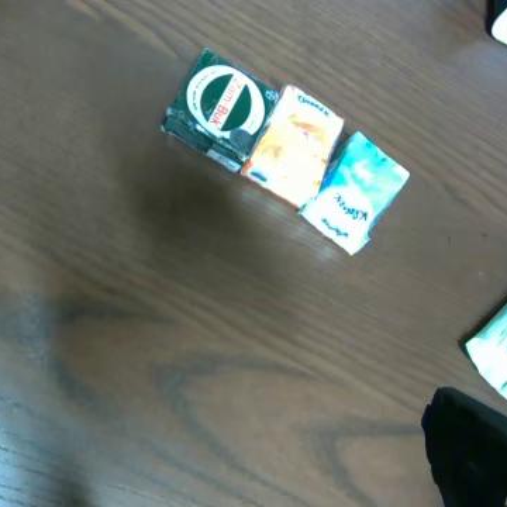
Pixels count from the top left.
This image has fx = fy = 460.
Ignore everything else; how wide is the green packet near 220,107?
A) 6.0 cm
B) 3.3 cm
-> A
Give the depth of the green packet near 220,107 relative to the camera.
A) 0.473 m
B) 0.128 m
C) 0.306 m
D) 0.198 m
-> C
